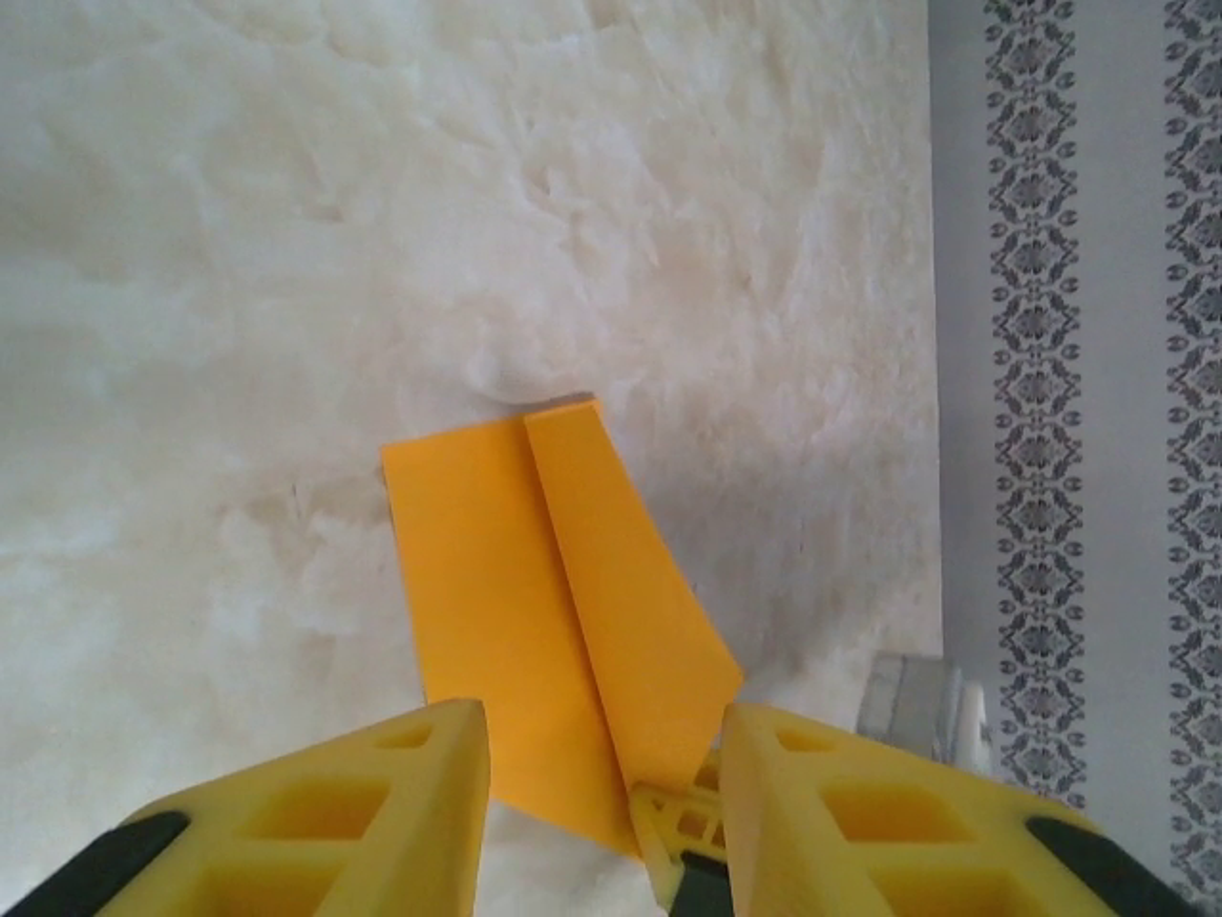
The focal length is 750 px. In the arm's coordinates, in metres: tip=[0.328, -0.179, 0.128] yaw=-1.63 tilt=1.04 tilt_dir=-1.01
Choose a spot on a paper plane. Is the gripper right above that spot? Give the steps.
Paper plane: pixel (554, 610)
Spot straight below the gripper: (174, 643)
Error right in the picture ≈ 0.124 m
Error up in the picture ≈ -0.004 m
Picture right, in the arm's axes = (cos(yaw), sin(yaw)) = (cos(-1.63), sin(-1.63)) = (-0.059, -0.998)
Picture up, in the arm's axes = (-sin(yaw), cos(yaw)) = (0.998, -0.059)
Move = error right × picture right + error up × picture up = 0.124 × (-0.059, -0.998) + (-0.004) × (0.998, -0.059) = (-0.011, -0.124) m
New position = tip + move = (0.328, -0.179) + (-0.011, -0.124) = (0.317, -0.303) m
Distance to move = √((-0.011)² + (-0.124)²) = 0.124 m
Lined up (within 0.02 m)? 0.124 ≥ 0.02, so no
